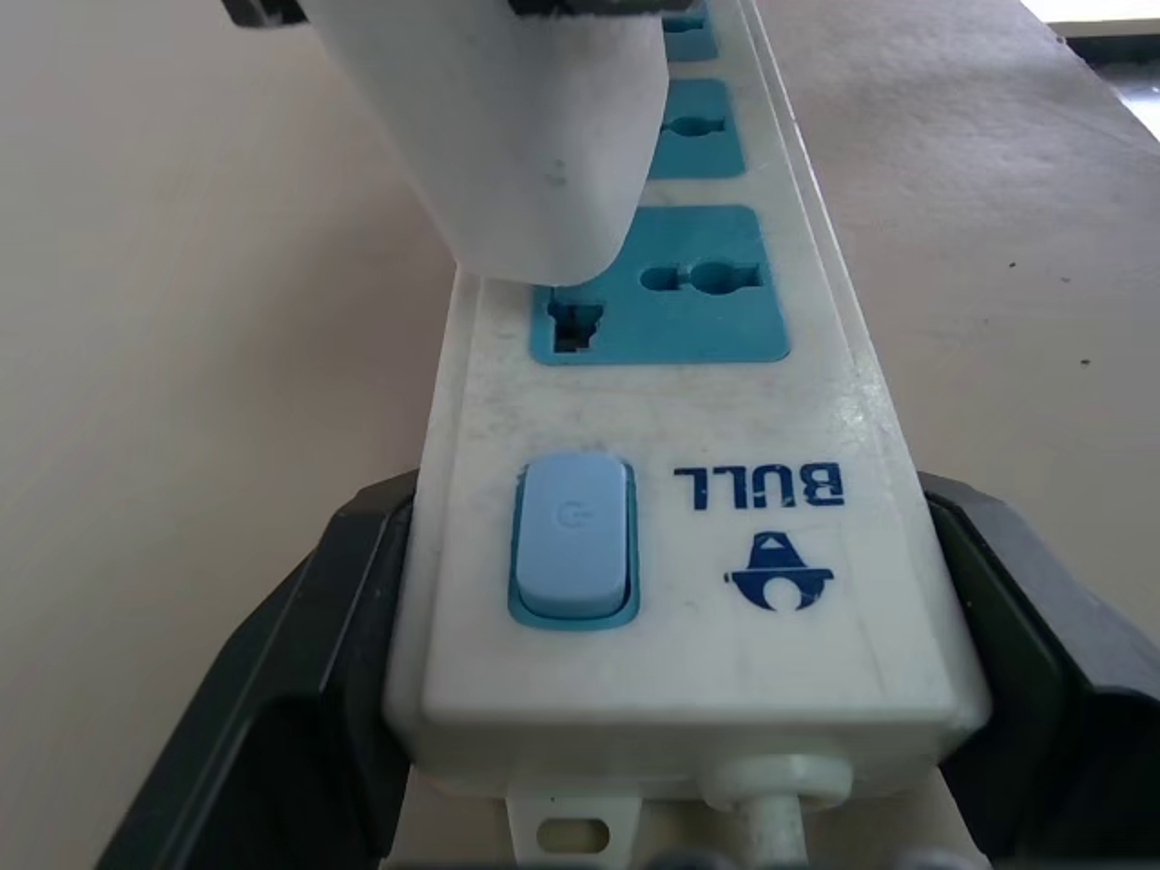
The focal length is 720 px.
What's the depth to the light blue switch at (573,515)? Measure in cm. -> ~7.3 centimetres
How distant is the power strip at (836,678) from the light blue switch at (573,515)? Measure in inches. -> ~1.1 inches
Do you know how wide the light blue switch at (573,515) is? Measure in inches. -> ~0.4 inches
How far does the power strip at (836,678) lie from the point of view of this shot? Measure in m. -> ~0.064 metres
